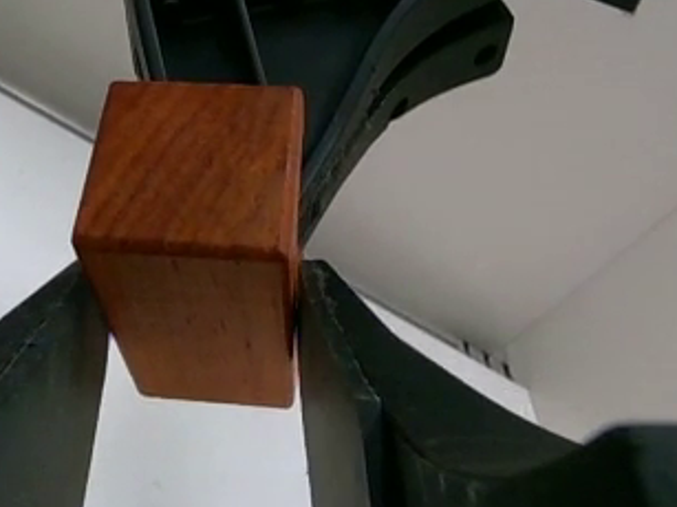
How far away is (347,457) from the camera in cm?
8.5

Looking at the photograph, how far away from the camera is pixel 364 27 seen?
0.205 m

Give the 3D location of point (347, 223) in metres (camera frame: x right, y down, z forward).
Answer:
(0.007, -0.031, 0.878)

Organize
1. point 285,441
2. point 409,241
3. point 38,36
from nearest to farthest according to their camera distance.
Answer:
point 285,441, point 38,36, point 409,241

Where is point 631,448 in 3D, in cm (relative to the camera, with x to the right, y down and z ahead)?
(1.1, 0.7, 3.6)

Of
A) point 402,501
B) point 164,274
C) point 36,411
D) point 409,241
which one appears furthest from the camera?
point 409,241

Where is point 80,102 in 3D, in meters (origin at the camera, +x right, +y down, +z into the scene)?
(-0.235, -0.137, 0.761)

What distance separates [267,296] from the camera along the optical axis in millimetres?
126

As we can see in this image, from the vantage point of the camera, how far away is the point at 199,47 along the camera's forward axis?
196mm

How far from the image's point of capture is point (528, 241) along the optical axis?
0.910m

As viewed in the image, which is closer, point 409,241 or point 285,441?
point 285,441

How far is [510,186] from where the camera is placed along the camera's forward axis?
0.864 metres

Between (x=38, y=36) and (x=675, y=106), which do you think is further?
(x=675, y=106)

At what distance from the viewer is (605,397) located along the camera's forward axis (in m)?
0.868

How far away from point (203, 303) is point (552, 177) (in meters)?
0.769

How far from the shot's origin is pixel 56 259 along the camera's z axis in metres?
0.594

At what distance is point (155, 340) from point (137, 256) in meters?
0.025

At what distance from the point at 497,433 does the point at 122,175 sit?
0.216 ft

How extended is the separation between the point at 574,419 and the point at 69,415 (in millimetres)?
826

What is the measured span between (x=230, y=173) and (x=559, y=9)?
68.2 cm

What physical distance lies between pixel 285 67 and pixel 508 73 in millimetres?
618

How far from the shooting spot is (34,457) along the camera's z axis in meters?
0.097
